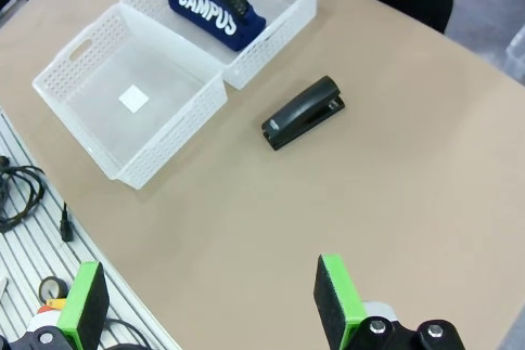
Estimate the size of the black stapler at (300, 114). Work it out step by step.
Physical size ~ 11.5 cm
Edge pixels: (266, 137), (338, 89)
Size in pixels = sqrt((338 - 266)**2 + (137 - 89)**2) = 87 px
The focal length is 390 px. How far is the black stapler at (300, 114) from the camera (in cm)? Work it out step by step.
Distance = focal length * physical size / size in pixels = 390 * 11.5 / 87 = 51.6 cm
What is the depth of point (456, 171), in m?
0.437
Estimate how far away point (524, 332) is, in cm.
91.8
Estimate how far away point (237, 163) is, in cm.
54.0
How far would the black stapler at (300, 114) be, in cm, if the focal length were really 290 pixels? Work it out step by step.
Distance = focal length * physical size / size in pixels = 290 * 11.5 / 87 = 38.3 cm
